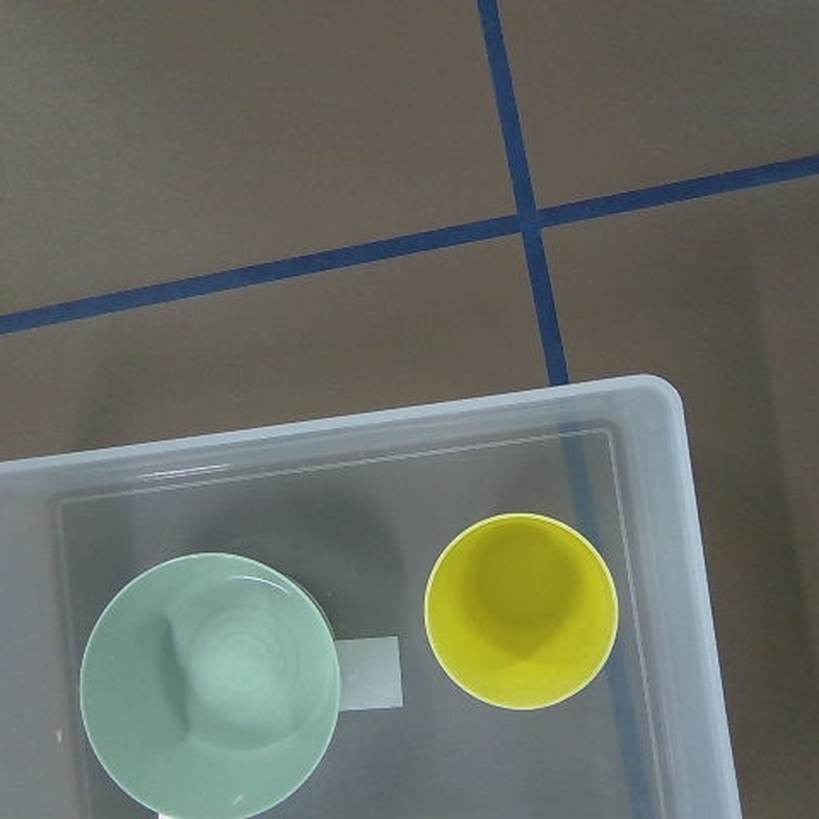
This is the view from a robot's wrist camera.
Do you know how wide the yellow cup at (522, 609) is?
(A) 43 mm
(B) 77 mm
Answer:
(B)
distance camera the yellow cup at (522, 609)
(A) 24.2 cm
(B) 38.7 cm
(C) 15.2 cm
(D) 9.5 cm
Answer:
(B)
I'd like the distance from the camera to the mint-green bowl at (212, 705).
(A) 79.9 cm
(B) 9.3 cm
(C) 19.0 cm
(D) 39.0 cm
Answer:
(D)
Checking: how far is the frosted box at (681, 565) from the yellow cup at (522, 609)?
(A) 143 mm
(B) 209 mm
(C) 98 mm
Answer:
(C)
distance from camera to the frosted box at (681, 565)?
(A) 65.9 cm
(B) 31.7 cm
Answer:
(B)
